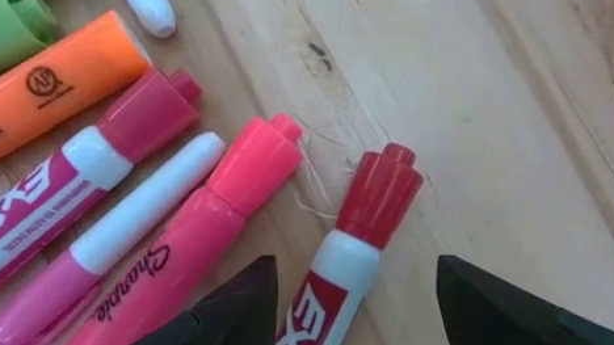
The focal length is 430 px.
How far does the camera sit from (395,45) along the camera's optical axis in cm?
13.4

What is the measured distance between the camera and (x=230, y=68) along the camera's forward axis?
133 mm

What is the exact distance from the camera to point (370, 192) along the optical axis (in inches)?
4.44

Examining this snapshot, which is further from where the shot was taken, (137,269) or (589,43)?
(589,43)

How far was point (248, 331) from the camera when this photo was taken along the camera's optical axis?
7.6 centimetres

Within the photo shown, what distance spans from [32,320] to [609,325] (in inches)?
6.60

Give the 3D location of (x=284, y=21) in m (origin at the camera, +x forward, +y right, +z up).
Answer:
(0.135, -0.007, 0.047)

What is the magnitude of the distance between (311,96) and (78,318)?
9.4 centimetres

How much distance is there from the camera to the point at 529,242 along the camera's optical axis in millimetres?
126

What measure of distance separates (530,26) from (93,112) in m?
0.138

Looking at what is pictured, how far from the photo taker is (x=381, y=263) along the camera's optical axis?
0.126 m

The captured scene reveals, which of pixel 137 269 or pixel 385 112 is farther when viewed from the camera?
pixel 385 112

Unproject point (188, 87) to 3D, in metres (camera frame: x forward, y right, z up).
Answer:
(0.124, -0.034, 0.024)

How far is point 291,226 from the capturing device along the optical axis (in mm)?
127

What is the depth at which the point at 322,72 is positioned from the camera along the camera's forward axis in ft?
0.437

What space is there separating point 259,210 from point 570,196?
0.313 feet

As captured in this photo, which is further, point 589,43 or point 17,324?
point 589,43

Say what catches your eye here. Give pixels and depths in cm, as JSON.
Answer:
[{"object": "red marker", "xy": [348, 260], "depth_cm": 11.1}]
